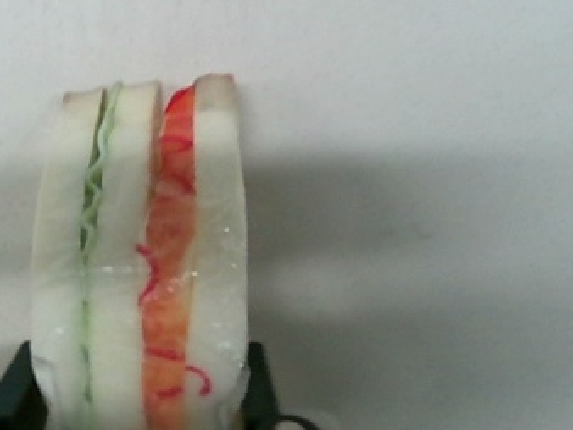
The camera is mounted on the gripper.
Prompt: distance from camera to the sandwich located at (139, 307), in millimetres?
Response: I'd estimate 138 millimeters.

